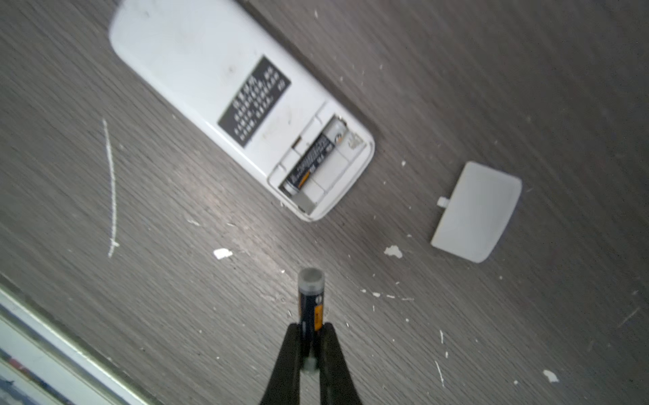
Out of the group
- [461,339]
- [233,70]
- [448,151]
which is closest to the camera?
[233,70]

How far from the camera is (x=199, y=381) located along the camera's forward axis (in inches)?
6.28

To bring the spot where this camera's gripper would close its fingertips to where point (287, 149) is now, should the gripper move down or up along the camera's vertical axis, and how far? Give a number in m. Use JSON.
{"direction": "up", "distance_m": 0.076}

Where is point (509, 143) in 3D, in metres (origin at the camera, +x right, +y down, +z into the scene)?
(0.108, -0.032, 0.124)

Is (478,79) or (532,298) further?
(532,298)

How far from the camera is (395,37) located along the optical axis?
116mm

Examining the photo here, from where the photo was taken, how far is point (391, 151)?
0.127 metres

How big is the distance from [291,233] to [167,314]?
0.099 metres

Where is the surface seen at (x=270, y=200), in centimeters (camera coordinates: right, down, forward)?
(-2.4, -0.3, 13.4)

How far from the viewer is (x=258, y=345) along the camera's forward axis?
15.2 cm

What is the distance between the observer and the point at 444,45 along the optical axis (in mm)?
116

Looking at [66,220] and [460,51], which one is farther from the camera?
[66,220]

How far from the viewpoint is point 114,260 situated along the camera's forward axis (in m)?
0.145

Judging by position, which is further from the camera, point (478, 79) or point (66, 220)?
point (66, 220)

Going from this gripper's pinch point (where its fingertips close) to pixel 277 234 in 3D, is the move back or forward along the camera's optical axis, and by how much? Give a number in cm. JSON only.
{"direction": "forward", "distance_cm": 4.3}

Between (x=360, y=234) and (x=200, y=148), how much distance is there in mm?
104

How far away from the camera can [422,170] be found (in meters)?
0.128

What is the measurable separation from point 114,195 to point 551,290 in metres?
0.271

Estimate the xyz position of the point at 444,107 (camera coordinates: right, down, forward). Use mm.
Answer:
(71, -49, 122)

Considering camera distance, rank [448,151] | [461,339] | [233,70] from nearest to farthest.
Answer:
[233,70] < [448,151] < [461,339]

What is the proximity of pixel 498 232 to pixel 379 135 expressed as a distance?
3.35 inches

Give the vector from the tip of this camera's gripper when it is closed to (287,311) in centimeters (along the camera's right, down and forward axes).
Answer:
(-1.4, 1.4, 5.3)

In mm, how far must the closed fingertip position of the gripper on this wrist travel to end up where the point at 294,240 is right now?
54

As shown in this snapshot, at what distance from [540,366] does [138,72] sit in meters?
0.284

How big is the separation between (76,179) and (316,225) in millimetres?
145

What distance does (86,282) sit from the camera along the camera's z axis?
148 millimetres

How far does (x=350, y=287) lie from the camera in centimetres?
14.2
